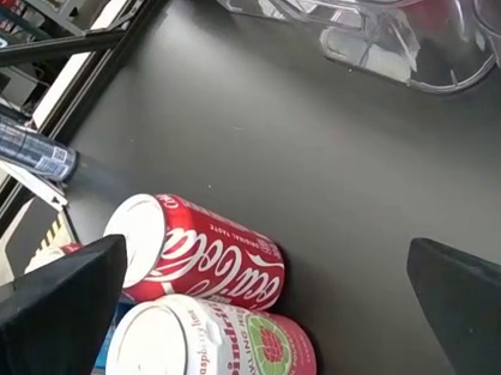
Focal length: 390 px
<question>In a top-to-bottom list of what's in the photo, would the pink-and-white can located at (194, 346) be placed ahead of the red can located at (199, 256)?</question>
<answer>no</answer>
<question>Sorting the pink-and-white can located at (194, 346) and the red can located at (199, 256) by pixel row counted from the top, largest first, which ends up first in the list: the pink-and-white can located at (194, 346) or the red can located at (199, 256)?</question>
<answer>the pink-and-white can</answer>
